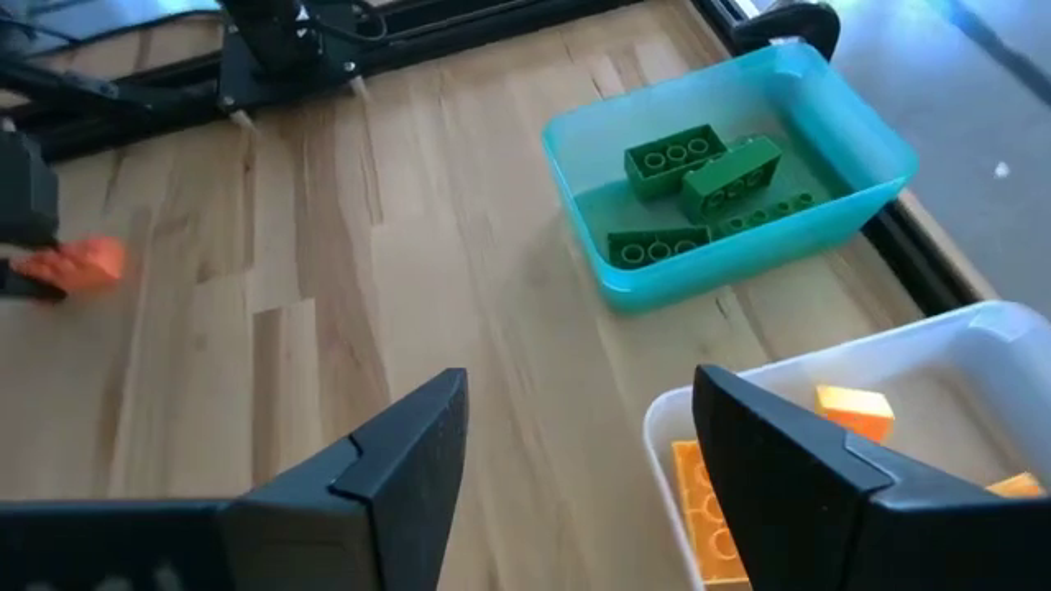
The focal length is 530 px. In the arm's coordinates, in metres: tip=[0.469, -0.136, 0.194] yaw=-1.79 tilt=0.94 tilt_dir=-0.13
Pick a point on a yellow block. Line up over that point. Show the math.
Yellow block: at (856, 409)
Going straight down, the gripper lands at: (601, 539)
Gap right in the image ≈ 0.127 m
Gap up in the image ≈ 0.052 m
Image right, in the arm's axes = (cos(yaw), sin(yaw)) = (cos(-1.79), sin(-1.79)) = (-0.217, -0.976)
Image up, in the arm's axes = (-sin(yaw), cos(yaw)) = (0.976, -0.217)
Move = gap right × image right + gap up × image up = 0.127 × (-0.217, -0.976) + 0.052 × (0.976, -0.217) = (0.023, -0.135) m
Goal = tip + move = (0.469, -0.136) + (0.023, -0.135) = (0.492, -0.271) m
Distance to move = √(0.023² + (-0.135)²) = 0.137 m
Lined up before the move (within 0.02 m)? 0.137 ≥ 0.02, so no
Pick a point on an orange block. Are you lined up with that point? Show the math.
Orange block: at (82, 268)
Going straight down, the gripper lands at: (601, 539)
Gap right in the image ≈ -0.362 m
Gap up in the image ≈ 0.179 m
Image right, in the arm's axes = (cos(yaw), sin(yaw)) = (cos(-1.79), sin(-1.79)) = (-0.217, -0.976)
Image up, in the arm's axes = (-sin(yaw), cos(yaw)) = (0.976, -0.217)
Move = gap right × image right + gap up × image up = -0.362 × (-0.217, -0.976) + 0.179 × (0.976, -0.217) = (0.253, 0.314) m
Goal = tip + move = (0.469, -0.136) + (0.253, 0.314) = (0.722, 0.178) m
Distance to move = √(0.253² + 0.314²) = 0.403 m
Lined up (within 0.02 m)? 0.403 ≥ 0.02, so no
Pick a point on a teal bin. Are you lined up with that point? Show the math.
Teal bin: at (772, 92)
Going straight down, the gripper lands at: (601, 539)
Gap right in the image ≈ 0.140 m
Gap up in the image ≈ 0.287 m
Image right, in the arm's axes = (cos(yaw), sin(yaw)) = (cos(-1.79), sin(-1.79)) = (-0.217, -0.976)
Image up, in the arm's axes = (-sin(yaw), cos(yaw)) = (0.976, -0.217)
Move = gap right × image right + gap up × image up = 0.140 × (-0.217, -0.976) + 0.287 × (0.976, -0.217) = (0.250, -0.199) m
Goal = tip + move = (0.469, -0.136) + (0.250, -0.199) = (0.719, -0.335) m
Distance to move = √(0.250² + (-0.199)²) = 0.320 m
Lined up (within 0.02 m)? 0.320 ≥ 0.02, so no
